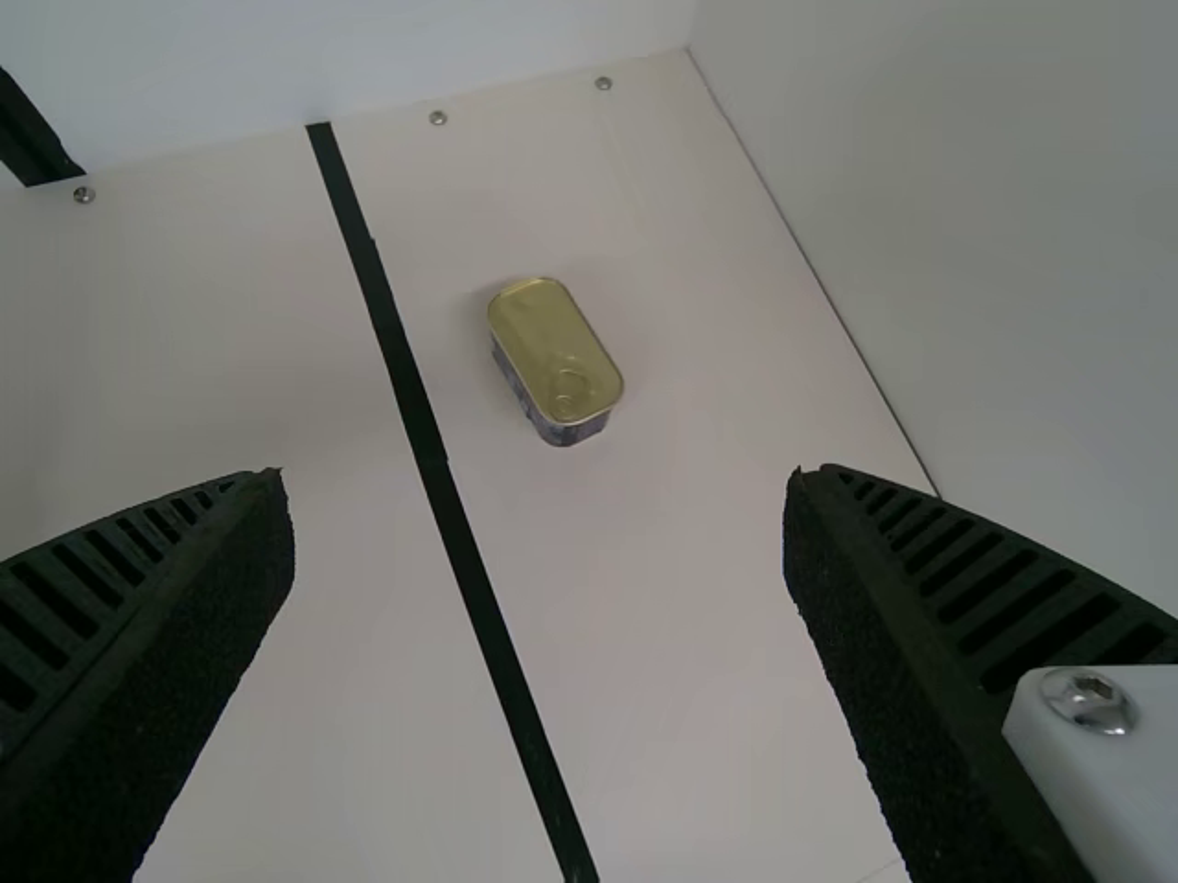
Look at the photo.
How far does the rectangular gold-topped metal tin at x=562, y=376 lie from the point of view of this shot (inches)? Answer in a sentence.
In this image, the depth of the rectangular gold-topped metal tin at x=562, y=376 is roughly 17.4 inches.

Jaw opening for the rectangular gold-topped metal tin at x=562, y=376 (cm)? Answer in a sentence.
To fit around the rectangular gold-topped metal tin at x=562, y=376, the fingers should spread 5.9 centimeters.

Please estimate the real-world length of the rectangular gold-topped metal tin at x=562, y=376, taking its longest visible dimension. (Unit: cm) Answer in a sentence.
In real life, the rectangular gold-topped metal tin at x=562, y=376 is about 10.7 centimeters long.

